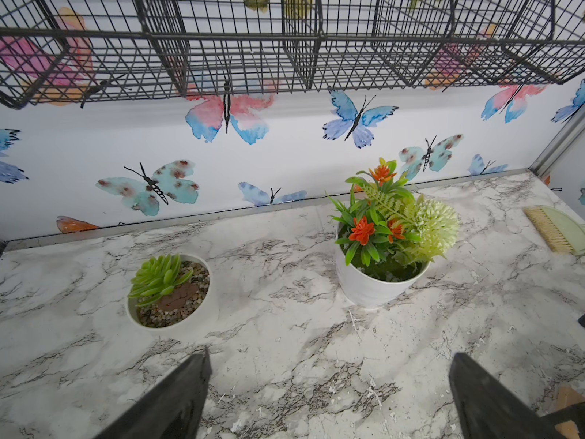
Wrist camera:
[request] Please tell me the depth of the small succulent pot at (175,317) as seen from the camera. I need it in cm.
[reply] 28.2 cm
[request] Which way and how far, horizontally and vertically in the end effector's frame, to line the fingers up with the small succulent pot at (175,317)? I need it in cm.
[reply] left by 17.0 cm, down by 12.9 cm
